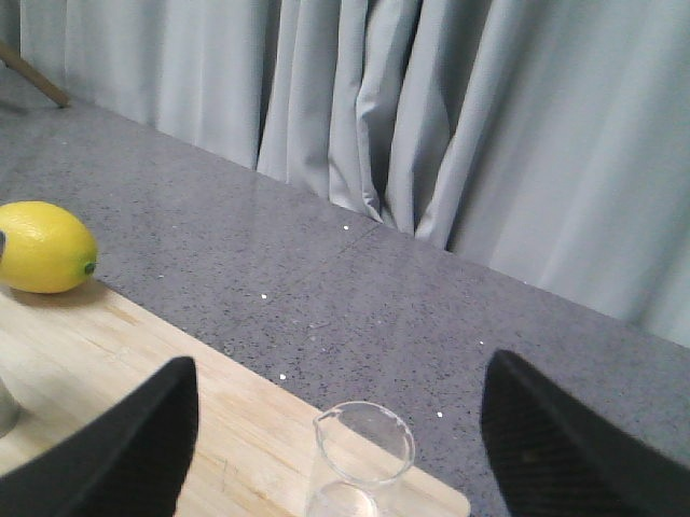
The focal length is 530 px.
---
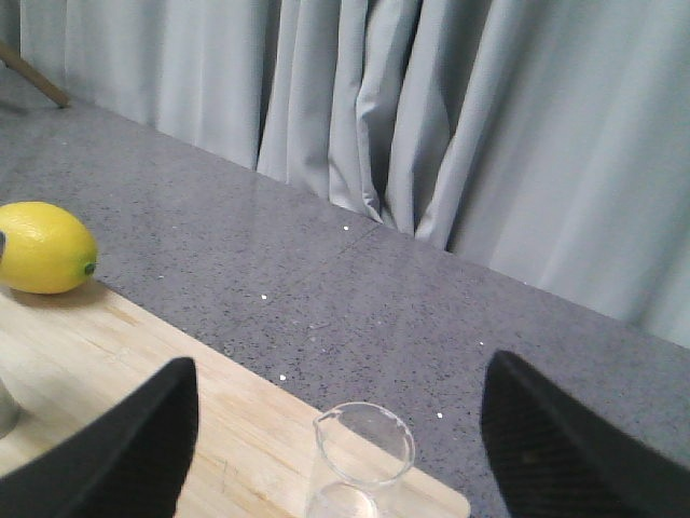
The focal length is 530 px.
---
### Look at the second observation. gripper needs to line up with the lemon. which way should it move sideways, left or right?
left

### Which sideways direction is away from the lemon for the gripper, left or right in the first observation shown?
right

